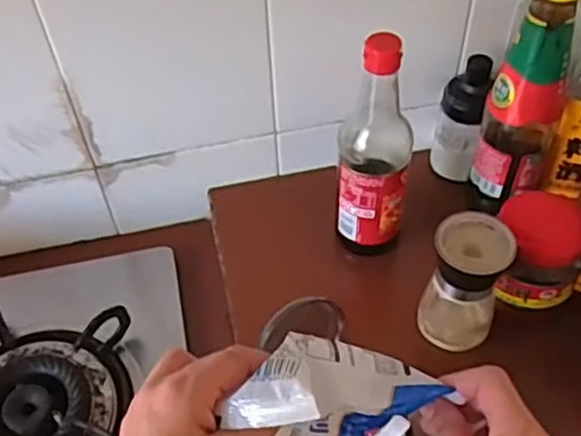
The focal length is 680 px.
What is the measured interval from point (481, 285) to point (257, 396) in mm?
290

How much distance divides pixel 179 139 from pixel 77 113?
4.37 inches

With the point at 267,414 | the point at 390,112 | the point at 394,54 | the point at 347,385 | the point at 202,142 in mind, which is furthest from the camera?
the point at 202,142

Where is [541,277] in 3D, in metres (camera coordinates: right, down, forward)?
(0.219, 0.052, 0.606)

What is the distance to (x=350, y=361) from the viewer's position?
0.396 metres

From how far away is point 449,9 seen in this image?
2.265 ft

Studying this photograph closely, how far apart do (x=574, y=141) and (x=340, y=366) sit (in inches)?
16.44

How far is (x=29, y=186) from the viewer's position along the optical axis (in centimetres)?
72.0

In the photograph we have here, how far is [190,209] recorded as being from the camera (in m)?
0.790

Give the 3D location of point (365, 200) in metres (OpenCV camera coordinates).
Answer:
(0.070, -0.017, 0.642)

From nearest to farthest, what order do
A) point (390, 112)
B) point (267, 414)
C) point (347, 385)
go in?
point (267, 414), point (347, 385), point (390, 112)

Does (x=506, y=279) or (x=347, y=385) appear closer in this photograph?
(x=347, y=385)

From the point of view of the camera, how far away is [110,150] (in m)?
0.702

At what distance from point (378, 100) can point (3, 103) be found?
0.359 metres

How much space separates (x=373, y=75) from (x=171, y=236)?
0.346 m

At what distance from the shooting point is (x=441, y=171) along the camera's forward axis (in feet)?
2.581

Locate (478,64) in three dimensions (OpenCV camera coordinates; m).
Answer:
(0.189, -0.155, 0.695)

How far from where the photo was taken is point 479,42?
70.1 cm

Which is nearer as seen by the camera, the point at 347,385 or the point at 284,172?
the point at 347,385

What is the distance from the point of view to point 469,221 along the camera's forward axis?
572 millimetres

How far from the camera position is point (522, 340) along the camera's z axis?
783mm

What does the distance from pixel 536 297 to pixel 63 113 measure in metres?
0.476

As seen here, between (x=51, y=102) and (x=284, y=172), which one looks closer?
(x=51, y=102)
